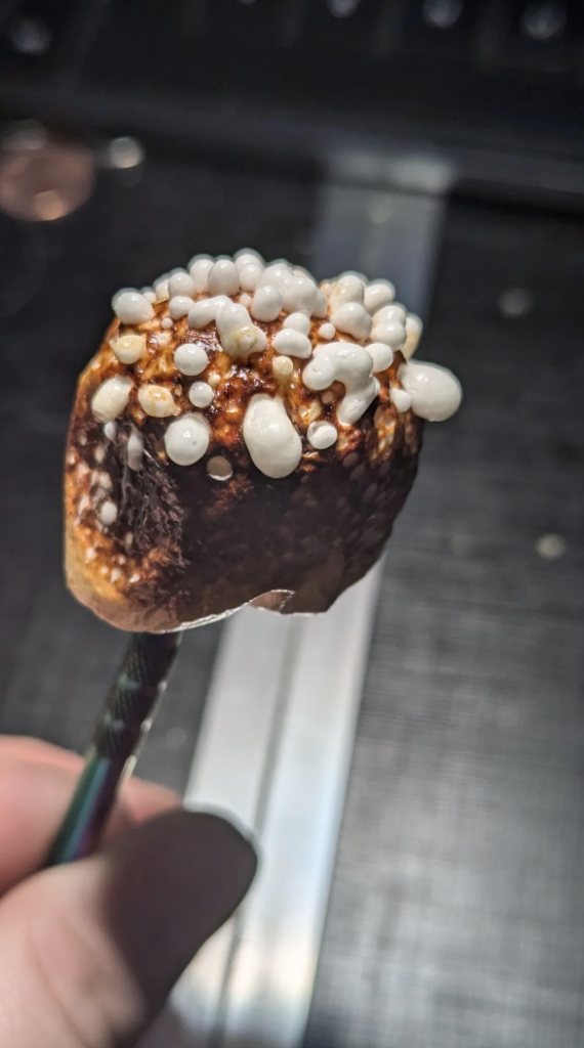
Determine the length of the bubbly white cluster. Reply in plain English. Taking its longest dimension, the bubbly white cluster measures about 1 inch.
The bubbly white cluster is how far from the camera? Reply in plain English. Relative to the camera, the bubbly white cluster sits at a depth of 4 inches.
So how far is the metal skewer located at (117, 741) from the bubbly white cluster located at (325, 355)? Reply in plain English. The 3D distance between the metal skewer located at (117, 741) and the bubbly white cluster located at (325, 355) comes to 2 inches.
